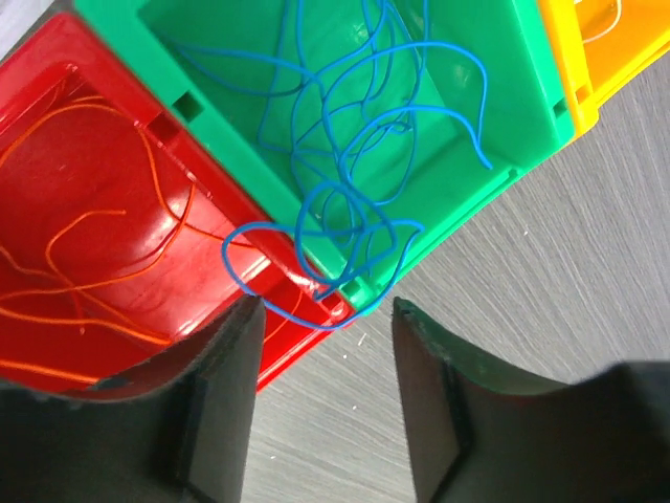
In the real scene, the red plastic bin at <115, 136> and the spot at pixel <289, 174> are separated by 0.08 meters, point to point.
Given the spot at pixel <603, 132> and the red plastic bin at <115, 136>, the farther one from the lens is the spot at pixel <603, 132>.
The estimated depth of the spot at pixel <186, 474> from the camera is 0.07 meters.
